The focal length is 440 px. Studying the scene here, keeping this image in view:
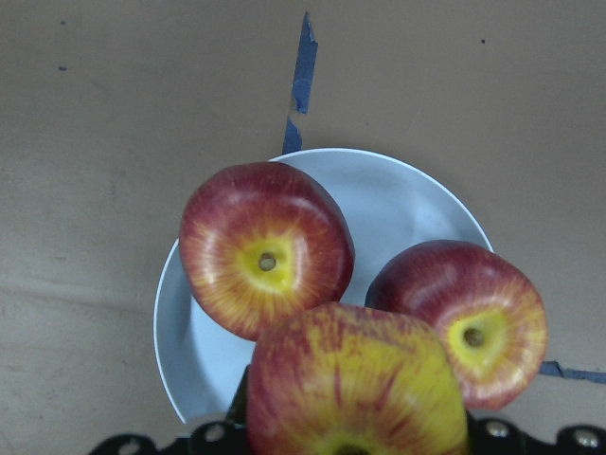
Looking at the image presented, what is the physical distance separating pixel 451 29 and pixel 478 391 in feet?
0.600

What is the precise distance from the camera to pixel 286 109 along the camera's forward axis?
0.236 metres

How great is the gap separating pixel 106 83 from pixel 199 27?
0.188 feet

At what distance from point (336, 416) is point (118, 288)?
168mm

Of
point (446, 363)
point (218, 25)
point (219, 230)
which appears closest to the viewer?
point (446, 363)

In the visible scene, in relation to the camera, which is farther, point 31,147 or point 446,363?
point 31,147

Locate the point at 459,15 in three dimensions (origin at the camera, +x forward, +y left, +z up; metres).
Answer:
(0.236, -0.084, 0.115)

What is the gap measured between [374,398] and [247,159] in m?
0.157

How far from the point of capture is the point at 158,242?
0.239 m

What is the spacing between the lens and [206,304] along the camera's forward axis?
6.80 inches

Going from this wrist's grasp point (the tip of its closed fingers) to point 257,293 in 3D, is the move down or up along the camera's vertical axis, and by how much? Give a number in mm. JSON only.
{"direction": "up", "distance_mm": 33}

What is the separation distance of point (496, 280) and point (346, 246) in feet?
0.204

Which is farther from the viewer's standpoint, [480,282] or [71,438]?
[71,438]

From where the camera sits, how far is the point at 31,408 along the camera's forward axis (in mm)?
243

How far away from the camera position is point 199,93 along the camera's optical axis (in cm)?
23.4

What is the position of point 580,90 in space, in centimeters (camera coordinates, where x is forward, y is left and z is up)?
(24.1, -15.2, 7.6)

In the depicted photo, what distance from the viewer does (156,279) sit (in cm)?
24.0

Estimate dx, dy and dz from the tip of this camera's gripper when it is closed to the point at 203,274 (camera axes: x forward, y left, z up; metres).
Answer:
(0.010, 0.051, 0.040)

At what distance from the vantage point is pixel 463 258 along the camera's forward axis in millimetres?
184

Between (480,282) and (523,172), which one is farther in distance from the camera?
(523,172)

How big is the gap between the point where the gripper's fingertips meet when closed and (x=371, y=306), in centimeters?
5.4

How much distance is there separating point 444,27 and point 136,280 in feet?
0.707

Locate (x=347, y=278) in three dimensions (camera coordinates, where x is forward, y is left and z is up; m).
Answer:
(0.182, -0.018, -0.020)

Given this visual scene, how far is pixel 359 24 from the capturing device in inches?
9.24

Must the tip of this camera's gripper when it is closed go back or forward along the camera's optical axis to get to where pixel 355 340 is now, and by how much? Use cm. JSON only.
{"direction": "back", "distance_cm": 4.1}

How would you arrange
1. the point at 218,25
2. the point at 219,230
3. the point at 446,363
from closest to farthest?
the point at 446,363 < the point at 219,230 < the point at 218,25

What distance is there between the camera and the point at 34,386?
242 mm
